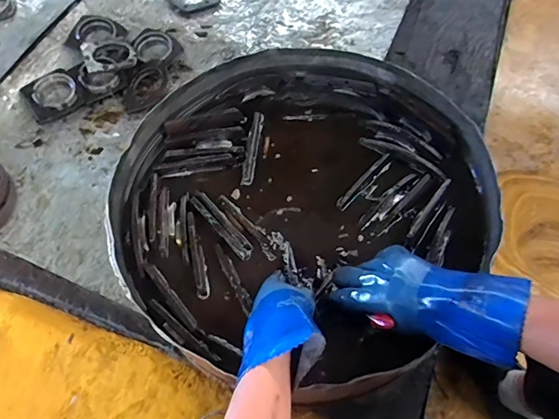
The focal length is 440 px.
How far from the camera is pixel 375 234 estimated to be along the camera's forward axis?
0.674 metres

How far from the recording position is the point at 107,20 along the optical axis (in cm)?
146.4

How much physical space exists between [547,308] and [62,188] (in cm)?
112.3

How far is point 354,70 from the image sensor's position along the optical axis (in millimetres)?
817

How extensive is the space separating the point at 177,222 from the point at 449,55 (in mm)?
1123

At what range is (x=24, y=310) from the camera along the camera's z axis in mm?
1017

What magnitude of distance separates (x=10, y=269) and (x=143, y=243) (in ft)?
1.836

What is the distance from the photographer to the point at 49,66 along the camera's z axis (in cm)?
135.6

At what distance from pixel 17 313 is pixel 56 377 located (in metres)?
0.187

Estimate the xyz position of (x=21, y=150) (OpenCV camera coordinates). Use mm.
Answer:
(-719, -164, 1219)

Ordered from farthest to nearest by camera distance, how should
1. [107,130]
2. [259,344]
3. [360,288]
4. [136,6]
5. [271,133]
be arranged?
[136,6] → [107,130] → [271,133] → [360,288] → [259,344]

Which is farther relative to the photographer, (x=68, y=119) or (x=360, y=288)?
(x=68, y=119)

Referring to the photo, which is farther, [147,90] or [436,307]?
[147,90]

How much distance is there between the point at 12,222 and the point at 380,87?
0.942 metres

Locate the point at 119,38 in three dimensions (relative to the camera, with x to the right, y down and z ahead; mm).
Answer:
(-521, -555, 1422)

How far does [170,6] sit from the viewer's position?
61.24 inches

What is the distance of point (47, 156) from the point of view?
1219mm

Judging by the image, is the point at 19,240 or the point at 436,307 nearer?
the point at 436,307

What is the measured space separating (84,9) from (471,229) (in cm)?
142.6

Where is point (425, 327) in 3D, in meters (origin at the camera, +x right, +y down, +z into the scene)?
(0.173, 0.140, 0.521)

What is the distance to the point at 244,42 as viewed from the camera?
145.3 cm

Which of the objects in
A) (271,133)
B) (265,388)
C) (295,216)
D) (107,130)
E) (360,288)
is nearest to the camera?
(265,388)

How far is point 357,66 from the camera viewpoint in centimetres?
80.9
